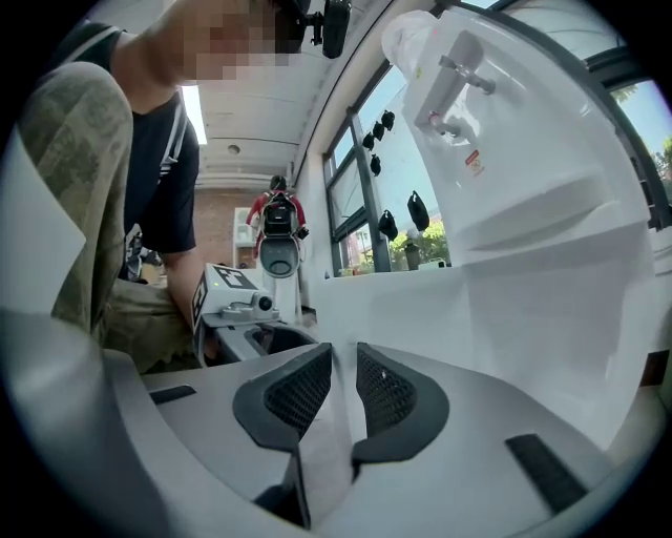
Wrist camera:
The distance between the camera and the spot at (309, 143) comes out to seven feet.
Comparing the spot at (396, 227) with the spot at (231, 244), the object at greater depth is the spot at (231, 244).
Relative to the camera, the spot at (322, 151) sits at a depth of eight feet.
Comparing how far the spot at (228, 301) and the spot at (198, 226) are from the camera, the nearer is the spot at (228, 301).
